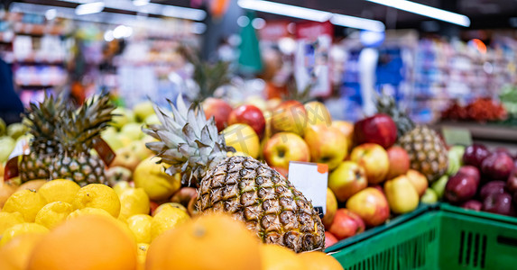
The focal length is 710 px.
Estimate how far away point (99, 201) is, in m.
1.02
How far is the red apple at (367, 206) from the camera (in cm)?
126.3
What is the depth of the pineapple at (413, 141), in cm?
142.9
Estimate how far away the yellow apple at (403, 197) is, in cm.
132.1
